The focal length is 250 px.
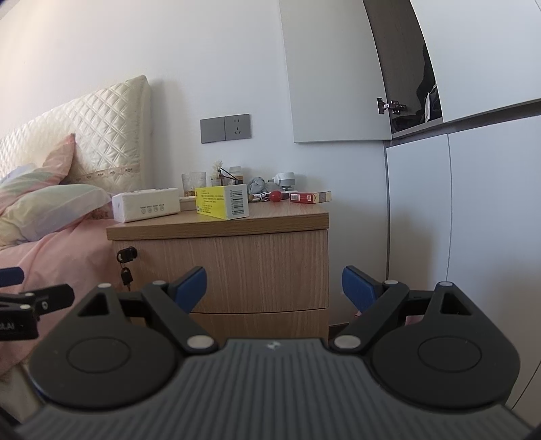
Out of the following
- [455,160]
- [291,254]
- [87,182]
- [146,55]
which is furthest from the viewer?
[146,55]

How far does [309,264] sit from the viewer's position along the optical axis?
403mm

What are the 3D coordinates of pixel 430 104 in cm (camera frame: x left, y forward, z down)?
(-47.0, 60.3, -31.8)

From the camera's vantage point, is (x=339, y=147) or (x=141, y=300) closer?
(x=141, y=300)

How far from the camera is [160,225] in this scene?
393mm

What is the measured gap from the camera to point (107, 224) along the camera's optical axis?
23.09 inches

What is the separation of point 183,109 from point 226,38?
1.066ft

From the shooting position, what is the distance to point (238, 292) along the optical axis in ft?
1.356

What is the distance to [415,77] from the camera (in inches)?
30.30

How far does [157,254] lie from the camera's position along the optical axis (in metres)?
0.409

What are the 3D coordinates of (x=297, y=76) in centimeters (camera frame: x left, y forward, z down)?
(-7.7, 78.5, -46.2)

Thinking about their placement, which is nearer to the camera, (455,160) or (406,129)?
(455,160)

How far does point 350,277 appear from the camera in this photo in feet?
0.397

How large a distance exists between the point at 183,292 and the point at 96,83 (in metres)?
1.158

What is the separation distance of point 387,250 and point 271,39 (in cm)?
91.5

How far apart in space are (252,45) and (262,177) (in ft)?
1.662

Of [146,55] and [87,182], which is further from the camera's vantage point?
[146,55]

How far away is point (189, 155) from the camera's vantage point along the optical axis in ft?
2.752

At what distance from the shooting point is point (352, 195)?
861mm

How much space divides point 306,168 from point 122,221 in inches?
23.79

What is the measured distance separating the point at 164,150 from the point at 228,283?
62.9 cm

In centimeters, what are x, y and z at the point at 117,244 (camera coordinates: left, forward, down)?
(30.0, 40.7, 6.5)

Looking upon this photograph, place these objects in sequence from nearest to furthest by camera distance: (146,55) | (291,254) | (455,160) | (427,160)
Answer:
(291,254) < (455,160) < (427,160) < (146,55)
